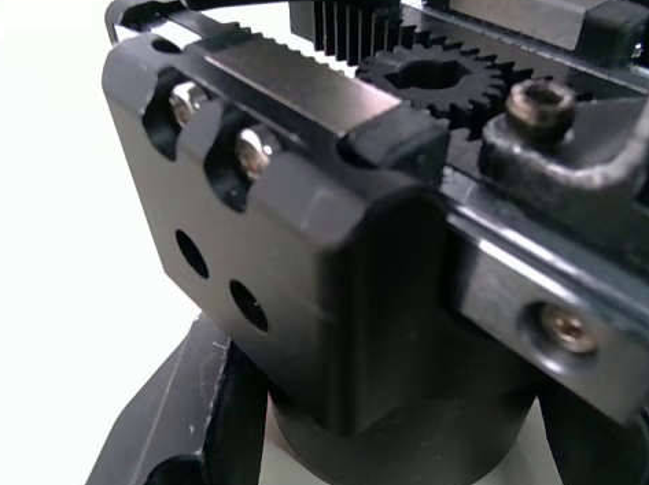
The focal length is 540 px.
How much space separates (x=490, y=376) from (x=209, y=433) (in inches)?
1.30

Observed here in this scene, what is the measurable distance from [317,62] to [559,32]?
0.029 m

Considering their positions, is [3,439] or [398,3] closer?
[398,3]

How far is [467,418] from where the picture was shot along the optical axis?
0.071 metres

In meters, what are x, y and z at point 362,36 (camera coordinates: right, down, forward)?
(0.005, -0.027, 0.072)

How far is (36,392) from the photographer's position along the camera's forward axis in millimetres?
103

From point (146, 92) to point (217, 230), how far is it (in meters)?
0.017

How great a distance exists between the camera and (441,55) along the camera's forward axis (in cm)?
6.4

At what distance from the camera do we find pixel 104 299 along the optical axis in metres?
0.119

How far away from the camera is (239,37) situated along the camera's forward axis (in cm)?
6.1

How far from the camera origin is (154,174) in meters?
0.060

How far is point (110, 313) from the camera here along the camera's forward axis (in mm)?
116

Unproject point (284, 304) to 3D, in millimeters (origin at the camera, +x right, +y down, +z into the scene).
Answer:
(-4, 6, 52)

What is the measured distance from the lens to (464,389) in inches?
2.51

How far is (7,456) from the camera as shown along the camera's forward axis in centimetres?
9.4

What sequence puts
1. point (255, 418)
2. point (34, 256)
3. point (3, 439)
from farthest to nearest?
point (34, 256) → point (3, 439) → point (255, 418)

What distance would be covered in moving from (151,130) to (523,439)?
0.079m

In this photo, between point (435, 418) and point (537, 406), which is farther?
point (537, 406)

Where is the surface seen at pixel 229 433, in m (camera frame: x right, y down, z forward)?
(-0.011, 0.022, 0.063)

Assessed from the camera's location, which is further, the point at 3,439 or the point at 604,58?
the point at 3,439

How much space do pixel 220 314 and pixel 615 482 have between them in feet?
0.171

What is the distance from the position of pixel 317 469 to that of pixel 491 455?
0.027 metres

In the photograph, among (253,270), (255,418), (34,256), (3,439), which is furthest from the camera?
(34,256)
